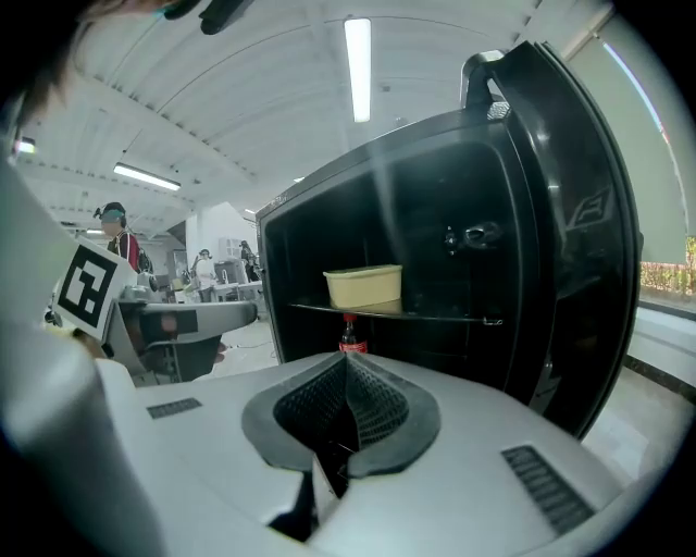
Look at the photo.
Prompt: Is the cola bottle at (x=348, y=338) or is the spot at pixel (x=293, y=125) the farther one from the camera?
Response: the spot at pixel (x=293, y=125)

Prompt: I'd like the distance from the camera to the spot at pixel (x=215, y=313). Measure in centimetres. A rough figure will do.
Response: approx. 11 centimetres

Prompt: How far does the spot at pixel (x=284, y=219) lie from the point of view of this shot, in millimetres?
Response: approx. 232 millimetres

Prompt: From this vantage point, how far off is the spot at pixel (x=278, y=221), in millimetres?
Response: approx. 239 millimetres

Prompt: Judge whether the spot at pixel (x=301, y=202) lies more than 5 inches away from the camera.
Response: yes

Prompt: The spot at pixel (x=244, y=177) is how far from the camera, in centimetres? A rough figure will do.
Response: approx. 252 centimetres

